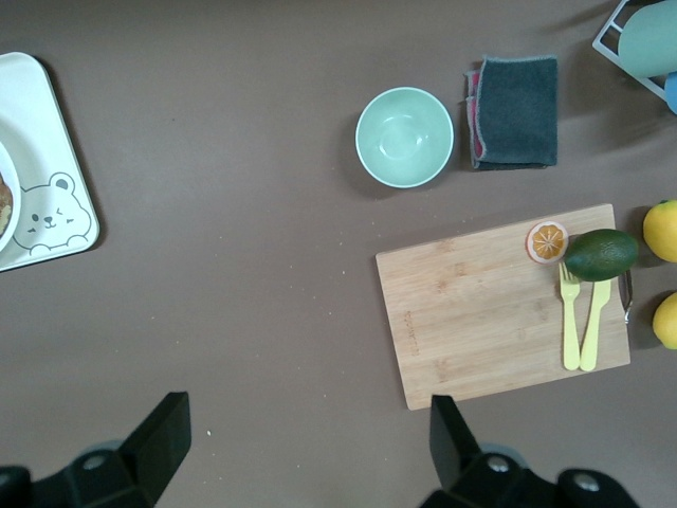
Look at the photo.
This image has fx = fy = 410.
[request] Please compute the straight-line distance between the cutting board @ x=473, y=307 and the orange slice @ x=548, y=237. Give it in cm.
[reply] That's roughly 13.8 cm.
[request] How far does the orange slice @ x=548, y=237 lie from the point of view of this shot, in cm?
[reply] Roughly 55.2 cm from the viewpoint.
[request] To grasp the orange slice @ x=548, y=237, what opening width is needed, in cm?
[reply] Around 5.5 cm across.
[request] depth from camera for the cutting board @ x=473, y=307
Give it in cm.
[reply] I'd estimate 57.2 cm.
